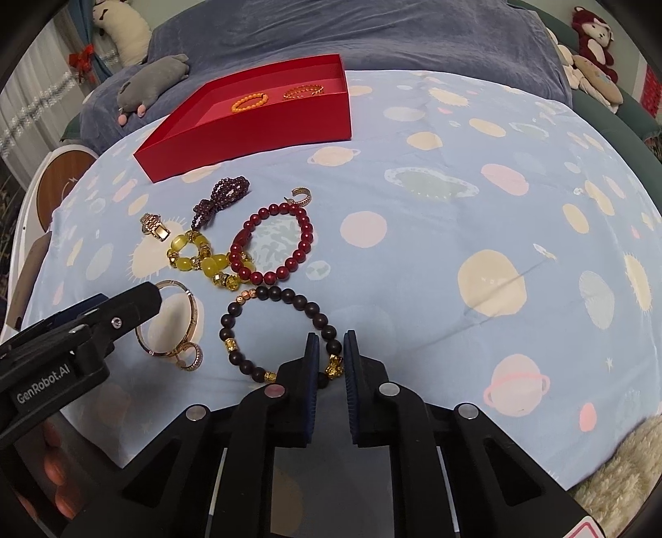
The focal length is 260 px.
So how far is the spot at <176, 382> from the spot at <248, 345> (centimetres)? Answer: 5.5
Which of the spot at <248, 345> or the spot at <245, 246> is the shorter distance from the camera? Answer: spot at <248, 345>
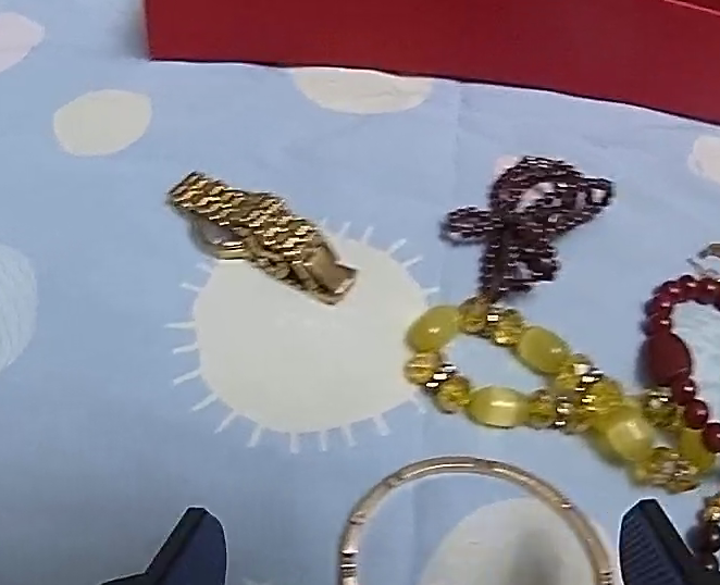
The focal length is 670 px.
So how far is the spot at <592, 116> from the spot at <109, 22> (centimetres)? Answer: 19.0
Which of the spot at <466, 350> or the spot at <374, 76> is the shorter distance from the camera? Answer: spot at <466, 350>
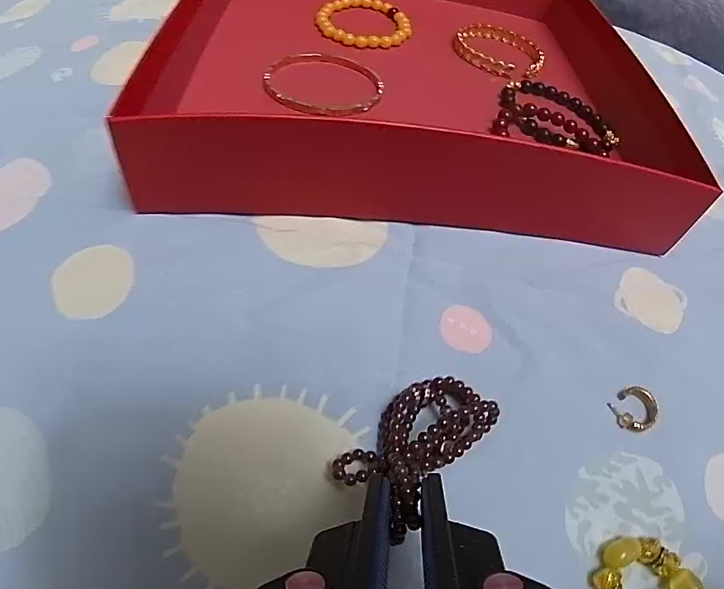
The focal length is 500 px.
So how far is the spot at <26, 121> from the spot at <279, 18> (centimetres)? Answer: 16.3
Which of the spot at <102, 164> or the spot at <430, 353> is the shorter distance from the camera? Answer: spot at <430, 353>
